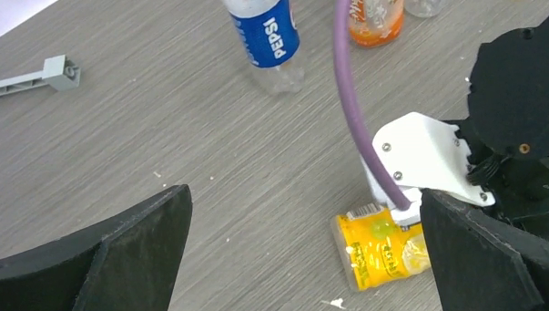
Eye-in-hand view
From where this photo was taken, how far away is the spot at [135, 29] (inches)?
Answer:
22.3 inches
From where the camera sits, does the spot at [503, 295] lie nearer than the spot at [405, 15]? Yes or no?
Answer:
Yes
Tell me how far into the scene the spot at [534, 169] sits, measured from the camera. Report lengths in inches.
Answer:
8.5 inches
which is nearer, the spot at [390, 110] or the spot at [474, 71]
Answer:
The spot at [474, 71]
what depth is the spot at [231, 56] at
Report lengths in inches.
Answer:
20.0 inches
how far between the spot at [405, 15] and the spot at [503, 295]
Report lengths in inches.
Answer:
17.9 inches
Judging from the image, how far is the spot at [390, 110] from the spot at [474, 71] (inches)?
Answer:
10.0 inches
